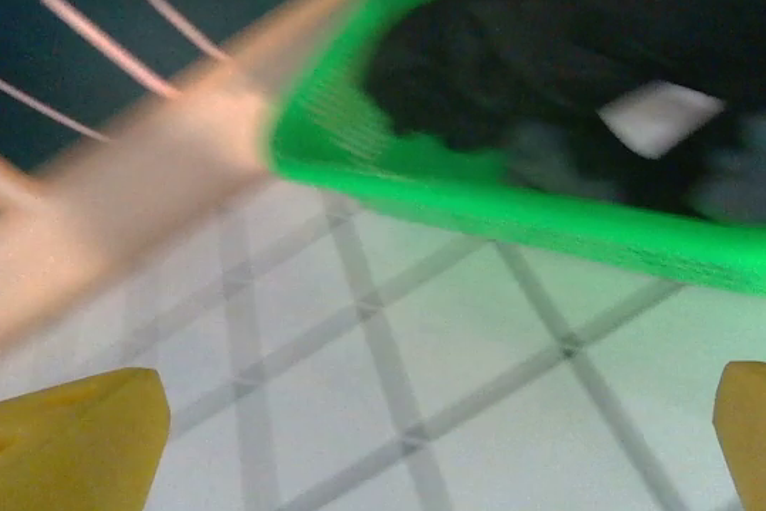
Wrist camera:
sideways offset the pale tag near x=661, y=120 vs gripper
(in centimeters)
Right: 11.6 cm.
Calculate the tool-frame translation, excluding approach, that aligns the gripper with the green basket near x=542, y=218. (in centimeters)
Right: 4.7 cm, down: 4.7 cm.
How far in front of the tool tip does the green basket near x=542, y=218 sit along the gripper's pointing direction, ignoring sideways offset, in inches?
About 5.6 in.
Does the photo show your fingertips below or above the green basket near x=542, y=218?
Below.
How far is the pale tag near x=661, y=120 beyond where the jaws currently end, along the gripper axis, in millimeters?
About 201 mm.
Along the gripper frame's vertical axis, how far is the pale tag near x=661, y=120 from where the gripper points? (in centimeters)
Down: 2.3 cm.
